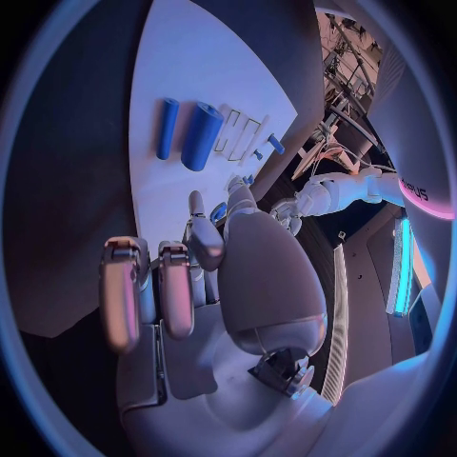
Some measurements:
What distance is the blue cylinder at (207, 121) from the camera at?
11.1 centimetres
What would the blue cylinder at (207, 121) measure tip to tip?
6.3 centimetres
